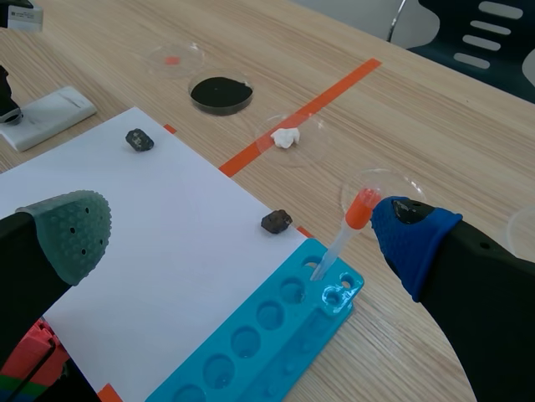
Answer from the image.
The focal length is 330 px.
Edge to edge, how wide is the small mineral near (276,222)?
2.6 centimeters

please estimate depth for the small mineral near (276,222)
30.9 centimeters

